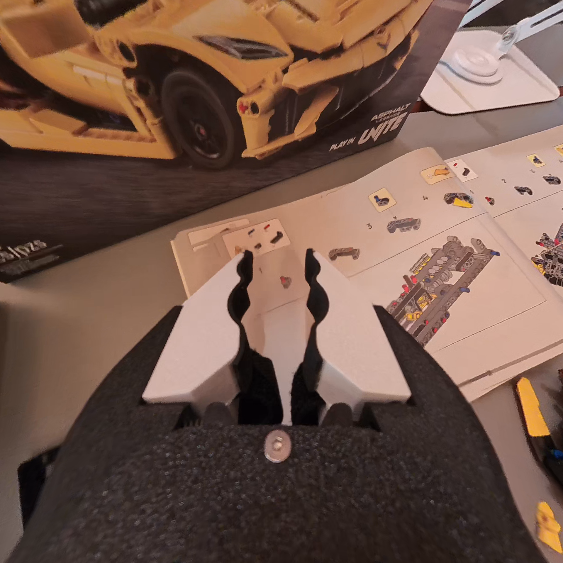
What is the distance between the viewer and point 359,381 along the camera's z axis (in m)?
0.067

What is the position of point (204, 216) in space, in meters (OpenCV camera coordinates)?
(-0.068, -0.057, 0.210)

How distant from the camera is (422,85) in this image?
21.7 centimetres

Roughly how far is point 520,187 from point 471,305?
0.187 m

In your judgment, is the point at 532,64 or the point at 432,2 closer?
the point at 432,2

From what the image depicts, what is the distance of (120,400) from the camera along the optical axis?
0.062 metres

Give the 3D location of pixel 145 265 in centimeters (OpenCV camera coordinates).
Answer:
(-10.8, -1.3, 18.9)

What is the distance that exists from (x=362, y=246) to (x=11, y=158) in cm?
22.2

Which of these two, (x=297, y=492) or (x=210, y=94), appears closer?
(x=297, y=492)

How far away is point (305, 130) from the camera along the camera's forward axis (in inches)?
7.49

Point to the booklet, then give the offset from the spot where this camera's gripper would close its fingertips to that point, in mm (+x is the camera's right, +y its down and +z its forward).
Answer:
[396,274], offset (95, 9, 42)

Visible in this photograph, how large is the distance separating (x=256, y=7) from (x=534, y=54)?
21.30 inches

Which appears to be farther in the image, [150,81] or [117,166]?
[117,166]

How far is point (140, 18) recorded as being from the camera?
3.81 inches

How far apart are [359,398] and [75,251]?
216 mm

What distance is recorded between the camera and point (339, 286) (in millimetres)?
106

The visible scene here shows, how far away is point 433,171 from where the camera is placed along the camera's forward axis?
8.33 inches

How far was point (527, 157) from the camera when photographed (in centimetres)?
27.9
